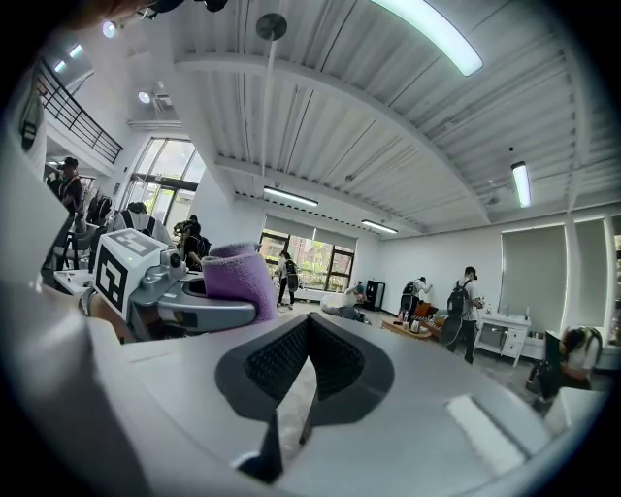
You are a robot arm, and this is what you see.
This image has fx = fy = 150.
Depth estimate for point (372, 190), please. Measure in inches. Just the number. 108.7
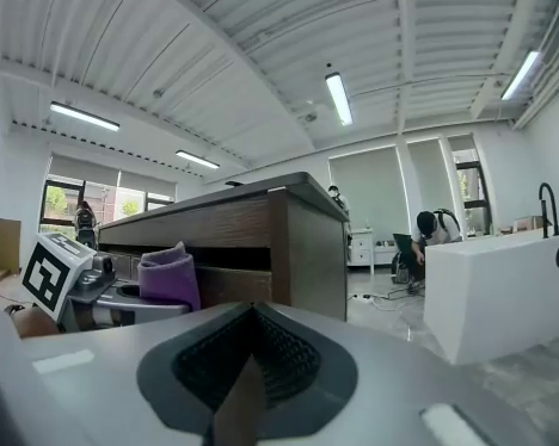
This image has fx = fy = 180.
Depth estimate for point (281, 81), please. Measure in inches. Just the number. 87.9
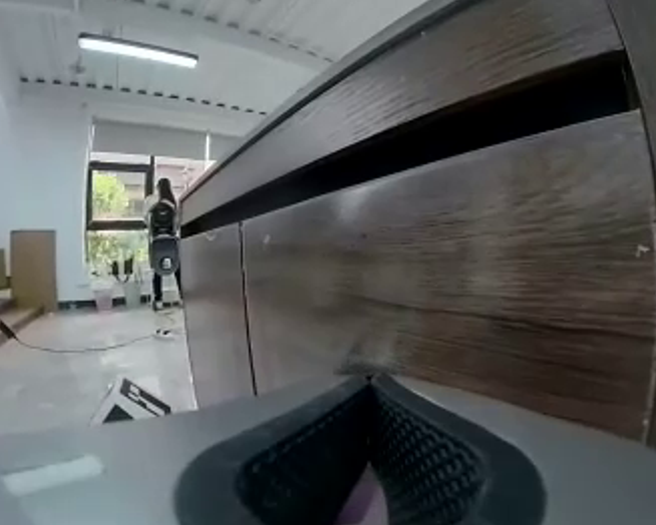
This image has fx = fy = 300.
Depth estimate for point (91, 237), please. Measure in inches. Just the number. 151.2
